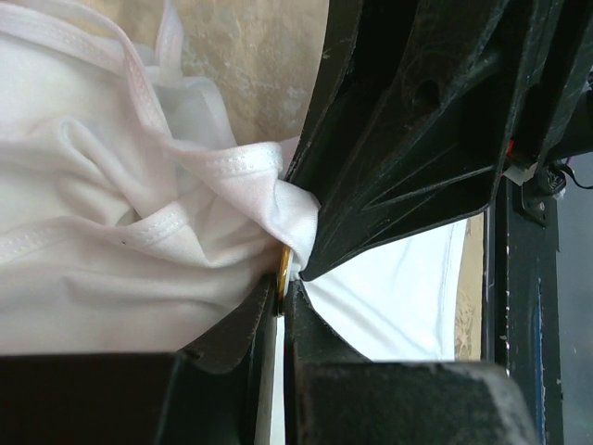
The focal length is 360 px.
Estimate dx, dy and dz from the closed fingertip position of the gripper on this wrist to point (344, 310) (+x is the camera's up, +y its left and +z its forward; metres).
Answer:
(-0.024, -0.032, 0.058)

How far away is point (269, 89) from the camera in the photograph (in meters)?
0.20

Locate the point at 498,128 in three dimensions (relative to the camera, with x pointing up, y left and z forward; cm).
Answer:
(2.8, -5.7, 10.5)

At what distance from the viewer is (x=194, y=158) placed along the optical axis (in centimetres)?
11.2

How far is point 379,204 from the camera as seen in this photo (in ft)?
0.39

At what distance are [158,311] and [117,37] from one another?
11.1 cm

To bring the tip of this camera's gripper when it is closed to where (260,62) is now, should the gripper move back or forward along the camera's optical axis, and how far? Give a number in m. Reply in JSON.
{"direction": "forward", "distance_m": 0.049}

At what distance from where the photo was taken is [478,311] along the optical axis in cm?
30.6

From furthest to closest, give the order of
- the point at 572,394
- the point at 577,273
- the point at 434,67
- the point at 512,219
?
the point at 577,273
the point at 572,394
the point at 512,219
the point at 434,67

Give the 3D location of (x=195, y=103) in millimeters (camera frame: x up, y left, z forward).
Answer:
(56, 49, 166)

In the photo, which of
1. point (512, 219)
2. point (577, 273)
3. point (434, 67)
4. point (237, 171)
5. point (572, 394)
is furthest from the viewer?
point (577, 273)

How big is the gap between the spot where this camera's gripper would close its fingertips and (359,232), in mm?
40

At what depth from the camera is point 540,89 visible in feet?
0.34

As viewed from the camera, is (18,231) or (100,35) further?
(100,35)

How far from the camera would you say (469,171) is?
11.7cm

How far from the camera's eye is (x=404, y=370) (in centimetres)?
3.2

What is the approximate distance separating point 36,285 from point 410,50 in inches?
5.35

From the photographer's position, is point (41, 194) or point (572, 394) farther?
point (572, 394)

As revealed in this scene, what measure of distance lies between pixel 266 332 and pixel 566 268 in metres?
0.47

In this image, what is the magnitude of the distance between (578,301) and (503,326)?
7.61 inches

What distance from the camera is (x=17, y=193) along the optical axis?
0.12m

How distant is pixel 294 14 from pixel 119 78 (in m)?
0.12

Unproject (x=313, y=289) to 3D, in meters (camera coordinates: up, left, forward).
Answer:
(-0.035, -0.006, 0.195)

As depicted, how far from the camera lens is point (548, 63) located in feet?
0.33

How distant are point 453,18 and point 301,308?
3.25 inches

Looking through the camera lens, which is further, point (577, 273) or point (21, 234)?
point (577, 273)

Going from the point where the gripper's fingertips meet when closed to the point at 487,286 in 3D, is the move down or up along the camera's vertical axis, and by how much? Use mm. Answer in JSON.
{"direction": "down", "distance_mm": 31}
